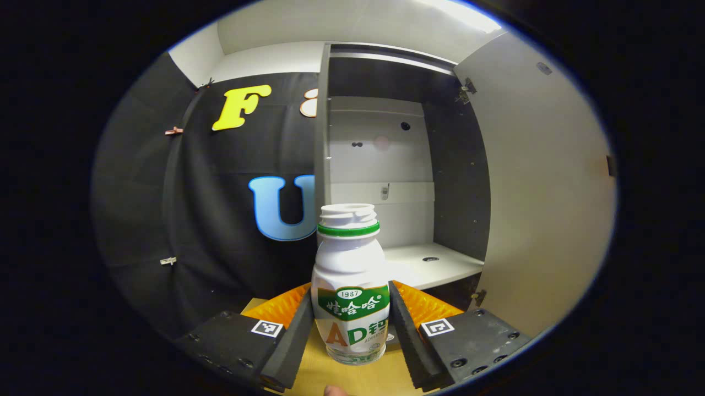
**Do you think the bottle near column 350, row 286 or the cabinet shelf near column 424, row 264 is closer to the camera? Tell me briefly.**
Going with the bottle.

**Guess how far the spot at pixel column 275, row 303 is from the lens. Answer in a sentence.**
That's 9.5cm.

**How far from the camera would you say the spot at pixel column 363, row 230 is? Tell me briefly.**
Close to 9.6cm.

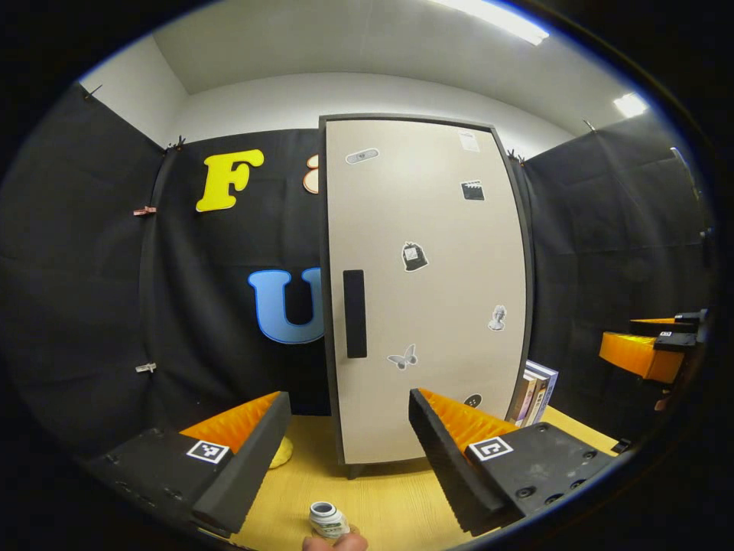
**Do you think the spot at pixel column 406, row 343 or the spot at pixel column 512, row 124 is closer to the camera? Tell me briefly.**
Going with the spot at pixel column 406, row 343.

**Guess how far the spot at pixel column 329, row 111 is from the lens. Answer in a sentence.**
That's 93.9cm.

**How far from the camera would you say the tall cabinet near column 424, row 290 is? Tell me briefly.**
Close to 37.3cm.

